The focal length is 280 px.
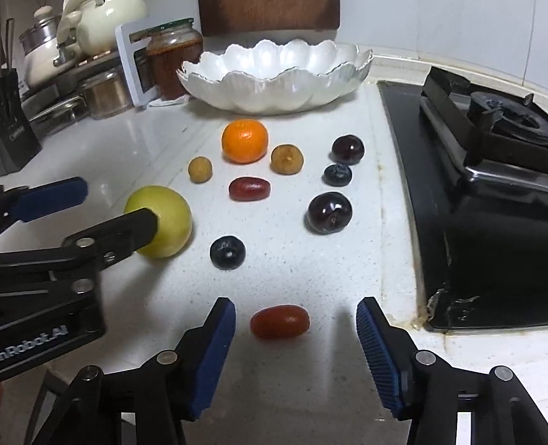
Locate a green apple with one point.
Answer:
(164, 221)

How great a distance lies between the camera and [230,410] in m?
0.110

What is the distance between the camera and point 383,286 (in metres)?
0.151

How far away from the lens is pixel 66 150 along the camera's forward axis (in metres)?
0.389

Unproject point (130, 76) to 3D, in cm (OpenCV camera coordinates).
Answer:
(-24.7, -24.6, 38.8)

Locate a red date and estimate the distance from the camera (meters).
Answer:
(249,188), 0.213 meters

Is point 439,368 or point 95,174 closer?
point 439,368

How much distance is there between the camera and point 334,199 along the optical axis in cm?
17.6

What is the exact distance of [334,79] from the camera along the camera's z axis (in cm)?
28.5

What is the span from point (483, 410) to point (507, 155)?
0.757 ft

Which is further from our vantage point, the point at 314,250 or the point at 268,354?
the point at 314,250

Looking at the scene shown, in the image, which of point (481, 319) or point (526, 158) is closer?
point (481, 319)

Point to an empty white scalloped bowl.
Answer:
[274,68]

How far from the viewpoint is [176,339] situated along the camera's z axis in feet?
0.462

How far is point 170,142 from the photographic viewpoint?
0.324m

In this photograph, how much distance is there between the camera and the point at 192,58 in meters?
0.405

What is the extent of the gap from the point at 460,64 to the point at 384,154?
0.385 meters

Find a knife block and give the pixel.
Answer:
(4, 128)

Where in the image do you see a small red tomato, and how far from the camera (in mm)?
[280, 320], 130 mm

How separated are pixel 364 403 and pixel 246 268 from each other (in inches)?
4.09

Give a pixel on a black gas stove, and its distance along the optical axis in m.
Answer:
(520, 187), 0.192 m

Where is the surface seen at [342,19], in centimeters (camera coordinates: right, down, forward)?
(11.8, -38.1, 41.5)
